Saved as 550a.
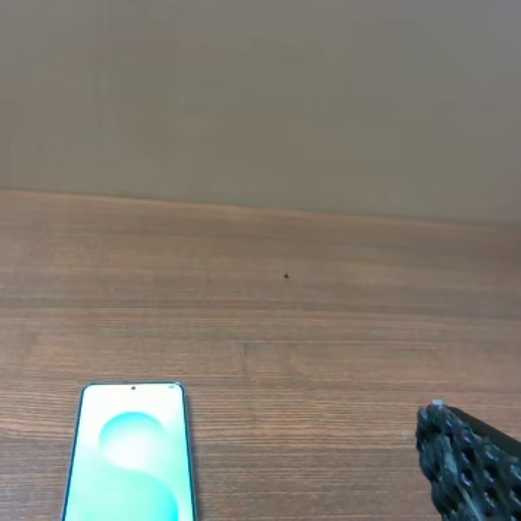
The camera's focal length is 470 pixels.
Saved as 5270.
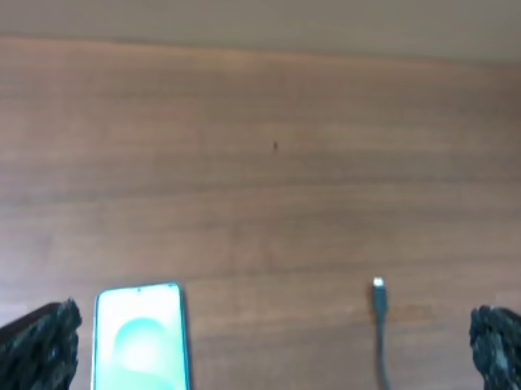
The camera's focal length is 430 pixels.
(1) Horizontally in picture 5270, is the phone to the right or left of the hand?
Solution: left
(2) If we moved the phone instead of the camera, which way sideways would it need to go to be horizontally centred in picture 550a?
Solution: right
